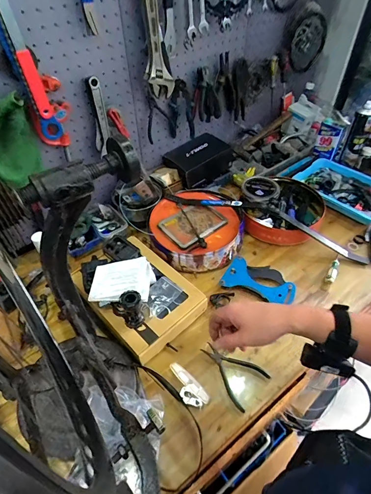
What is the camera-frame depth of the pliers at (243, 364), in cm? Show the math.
Edges: (207, 342), (244, 412)
True span parallel to the image plane ≈ 18.3 cm
Span in pixels = √((244 − 207)² + (412 − 342)²) = 79 px
Focal length ≈ 310 px
Distance from the camera = focal length × true span / span in pixels = 310 × 18.3 / 79 = 71.8 cm
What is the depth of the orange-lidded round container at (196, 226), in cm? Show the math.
Edges: (148, 230), (244, 230)
True span parallel to the image plane ≈ 29.8 cm
Span in pixels = 244 − 148 = 96 px
Distance from the camera = focal length × true span / span in pixels = 310 × 29.8 / 96 = 96.2 cm
